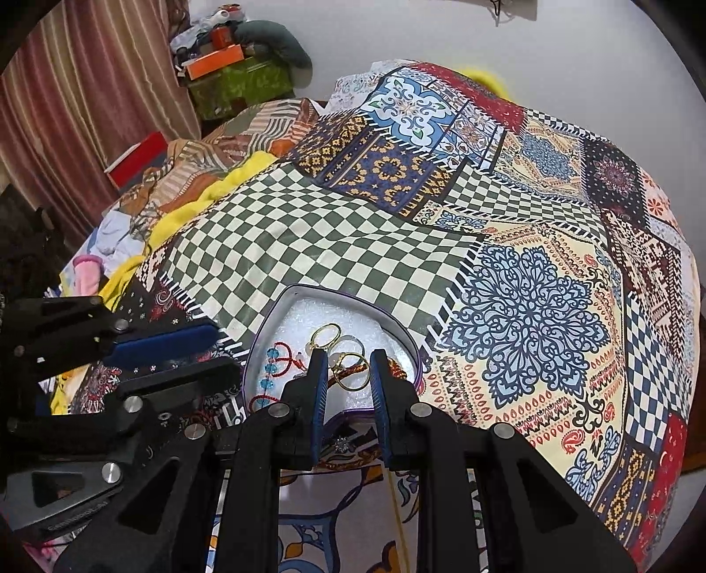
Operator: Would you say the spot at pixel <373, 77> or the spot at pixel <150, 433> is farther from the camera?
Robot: spot at pixel <373, 77>
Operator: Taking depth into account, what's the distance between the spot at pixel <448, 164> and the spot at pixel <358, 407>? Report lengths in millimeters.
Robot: 319
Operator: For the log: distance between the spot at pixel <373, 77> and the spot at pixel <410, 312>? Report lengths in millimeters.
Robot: 406
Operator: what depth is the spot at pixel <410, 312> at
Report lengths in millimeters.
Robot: 180
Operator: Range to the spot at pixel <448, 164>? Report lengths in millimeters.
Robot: 313
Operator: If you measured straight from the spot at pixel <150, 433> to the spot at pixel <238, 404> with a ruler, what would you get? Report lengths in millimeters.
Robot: 101
